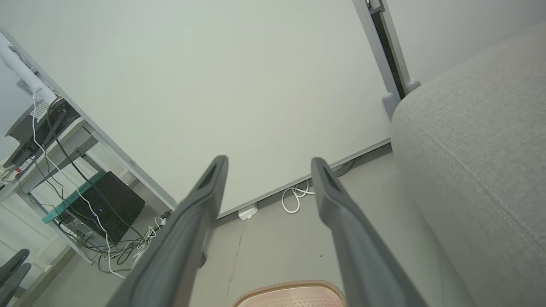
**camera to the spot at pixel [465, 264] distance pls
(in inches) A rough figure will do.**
10 inches

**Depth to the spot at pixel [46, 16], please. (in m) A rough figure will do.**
0.60 metres

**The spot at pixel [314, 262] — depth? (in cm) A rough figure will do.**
64 centimetres

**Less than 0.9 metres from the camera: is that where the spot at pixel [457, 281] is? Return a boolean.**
true

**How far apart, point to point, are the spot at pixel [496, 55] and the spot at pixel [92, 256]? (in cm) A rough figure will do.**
259 centimetres

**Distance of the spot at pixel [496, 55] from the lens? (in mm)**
331 millimetres

